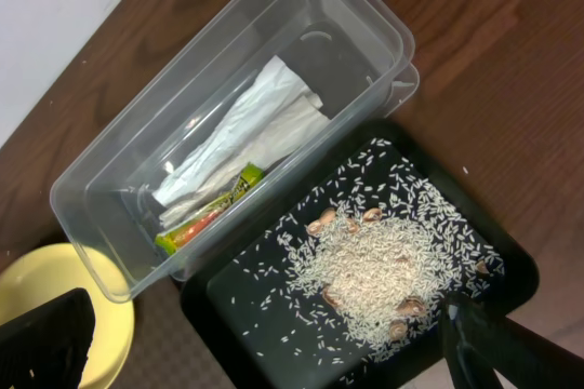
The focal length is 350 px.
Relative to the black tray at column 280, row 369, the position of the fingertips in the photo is higher.
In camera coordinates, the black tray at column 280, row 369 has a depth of 36 cm.
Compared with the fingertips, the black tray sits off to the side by 2 cm to the right.
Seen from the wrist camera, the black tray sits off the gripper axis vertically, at 24 cm down.
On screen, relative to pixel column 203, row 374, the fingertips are higher.
